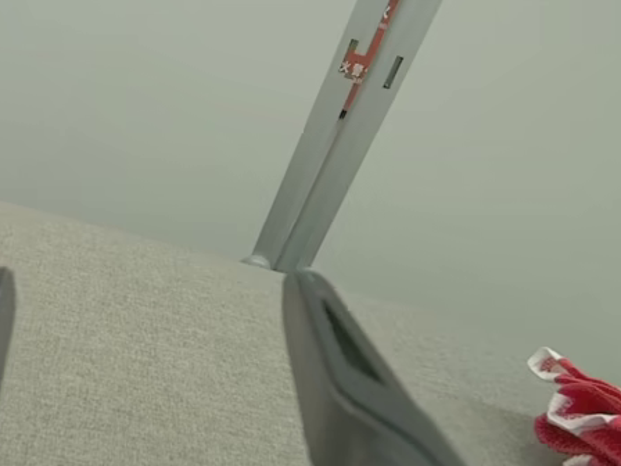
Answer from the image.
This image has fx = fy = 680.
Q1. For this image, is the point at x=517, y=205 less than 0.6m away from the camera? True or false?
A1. false

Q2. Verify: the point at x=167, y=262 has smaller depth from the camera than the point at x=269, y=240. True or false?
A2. true

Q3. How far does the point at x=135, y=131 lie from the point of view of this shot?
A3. 0.721m

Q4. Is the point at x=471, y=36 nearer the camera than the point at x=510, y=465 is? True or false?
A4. false

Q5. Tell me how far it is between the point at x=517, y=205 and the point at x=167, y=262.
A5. 0.534m

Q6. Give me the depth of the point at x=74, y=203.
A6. 0.739m

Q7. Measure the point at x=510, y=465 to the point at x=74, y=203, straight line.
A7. 0.537m

